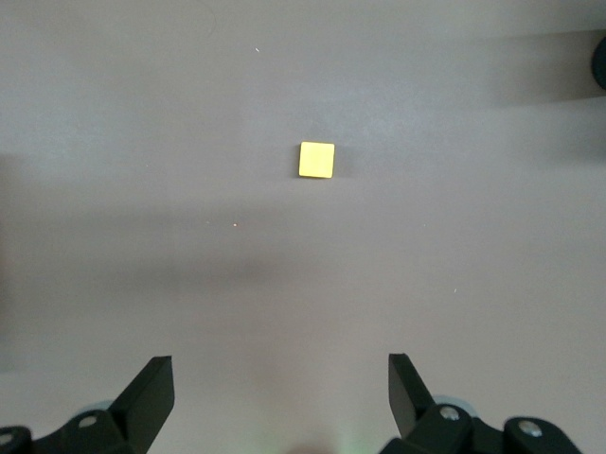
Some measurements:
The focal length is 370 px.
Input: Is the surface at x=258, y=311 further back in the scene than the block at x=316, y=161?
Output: Yes
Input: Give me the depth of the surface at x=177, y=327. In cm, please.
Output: 64.3cm
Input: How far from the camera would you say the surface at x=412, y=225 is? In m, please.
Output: 0.606m
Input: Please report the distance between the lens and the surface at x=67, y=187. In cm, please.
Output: 59.7cm
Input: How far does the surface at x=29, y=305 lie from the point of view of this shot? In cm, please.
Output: 63.7cm
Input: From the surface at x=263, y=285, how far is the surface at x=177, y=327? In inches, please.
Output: 6.8in
